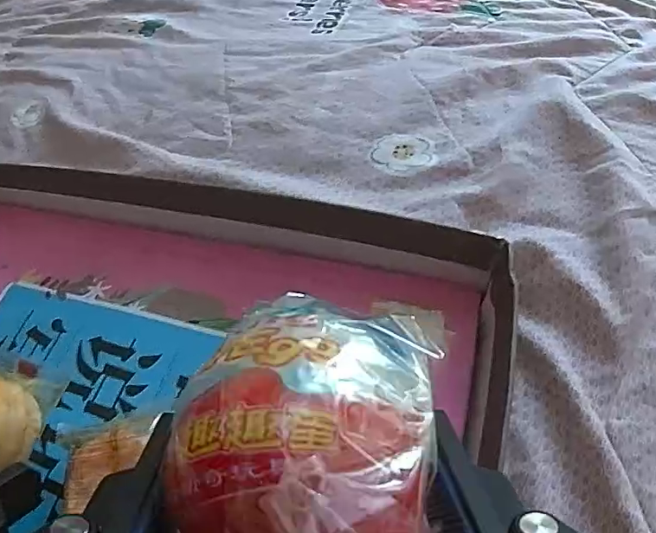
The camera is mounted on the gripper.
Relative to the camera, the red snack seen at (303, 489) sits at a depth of 74 millimetres.
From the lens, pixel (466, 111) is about 309 millimetres away.
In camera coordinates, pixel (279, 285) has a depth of 235 millimetres.
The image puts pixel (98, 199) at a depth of 262 millimetres.
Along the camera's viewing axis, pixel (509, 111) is 307 millimetres out.
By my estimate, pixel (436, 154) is 282 millimetres from the camera.
